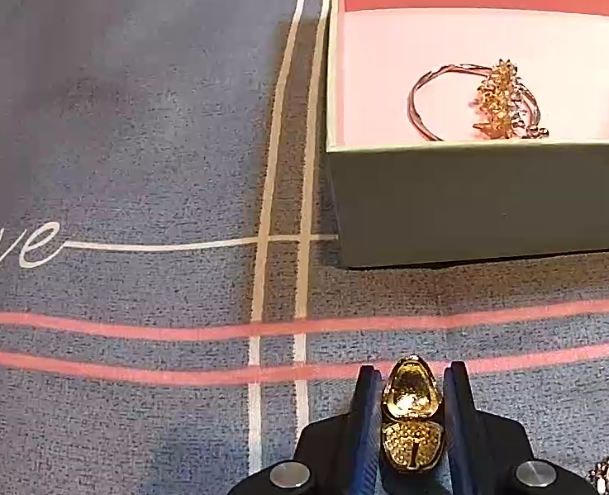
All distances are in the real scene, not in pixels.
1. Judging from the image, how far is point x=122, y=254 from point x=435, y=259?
4.1 inches
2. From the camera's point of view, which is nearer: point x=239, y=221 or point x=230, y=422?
point x=230, y=422
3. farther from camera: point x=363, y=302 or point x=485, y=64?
point x=485, y=64
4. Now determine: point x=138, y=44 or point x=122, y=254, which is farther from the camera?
point x=138, y=44
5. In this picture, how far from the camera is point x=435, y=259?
5.8 inches
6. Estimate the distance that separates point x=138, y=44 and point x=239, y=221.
5.2 inches
